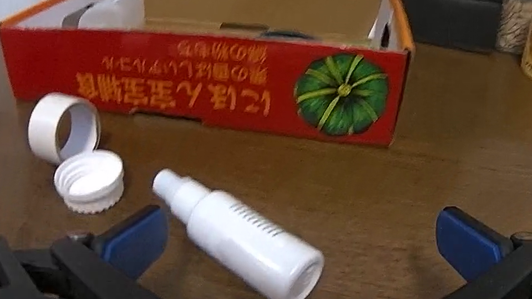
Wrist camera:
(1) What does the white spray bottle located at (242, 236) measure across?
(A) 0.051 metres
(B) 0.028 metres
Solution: (B) 0.028 metres
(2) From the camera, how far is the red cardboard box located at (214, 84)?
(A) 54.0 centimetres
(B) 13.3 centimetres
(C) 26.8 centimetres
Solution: (C) 26.8 centimetres
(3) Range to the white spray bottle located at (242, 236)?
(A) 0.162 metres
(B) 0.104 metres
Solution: (A) 0.162 metres
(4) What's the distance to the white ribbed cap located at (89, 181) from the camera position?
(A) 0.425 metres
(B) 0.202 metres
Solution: (B) 0.202 metres
